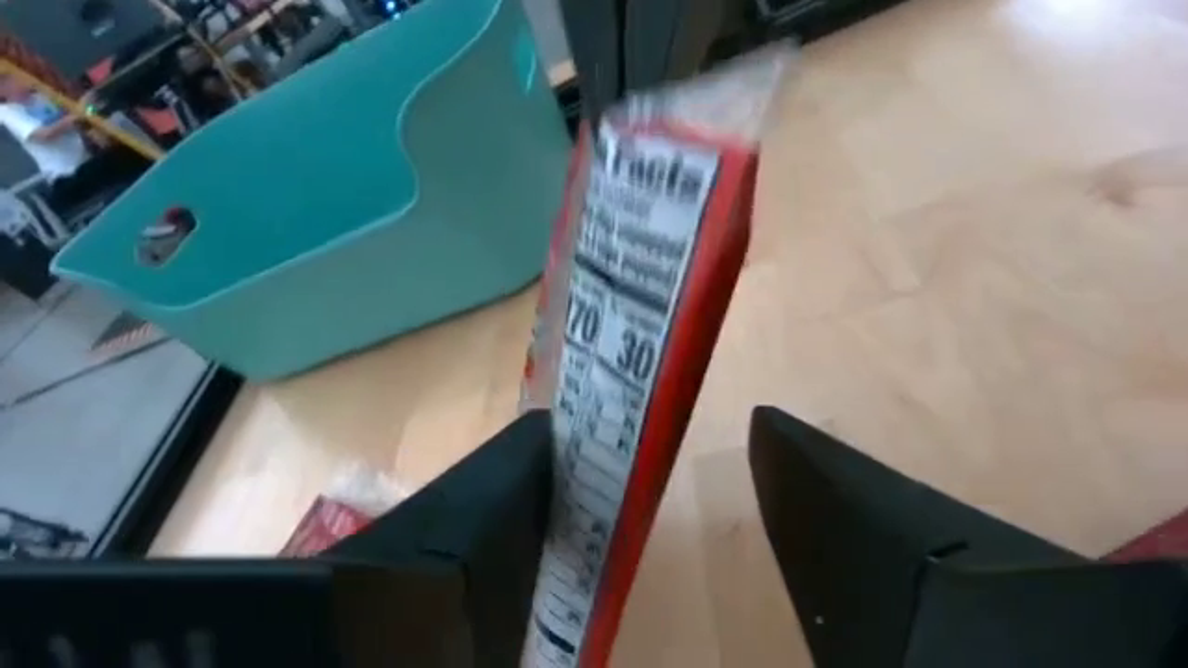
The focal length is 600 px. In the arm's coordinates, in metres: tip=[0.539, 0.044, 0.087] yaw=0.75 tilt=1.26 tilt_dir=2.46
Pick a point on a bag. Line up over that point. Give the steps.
Bag: at (641, 279)
Spot straight below the gripper: (654, 444)
Offset right in the picture: about 0.012 m, ignoring height (the point only appears left of the landing spot because of the viewpoint)
Offset up in the picture: about -0.005 m, ignoring height (the point only appears above the landing spot because of the viewpoint)
Picture right, in the arm's axes = (cos(yaw), sin(yaw)) = (cos(0.75), sin(0.75)) = (0.732, 0.682)
Picture up, in the arm's axes = (-sin(yaw), cos(yaw)) = (-0.682, 0.732)
Move = offset right * picture right + offset up * picture up = 0.012 * (0.732, 0.682) + (-0.005) * (-0.682, 0.732) = (0.012, 0.005) m
Goal = tip + move = (0.539, 0.044) + (0.012, 0.005) = (0.551, 0.049) m
Length of the move = sqrt(0.012^2 + 0.005^2) = 0.013 m
Lined up to begin with (within 0.02 m)? 0.013 < 0.02, so yes
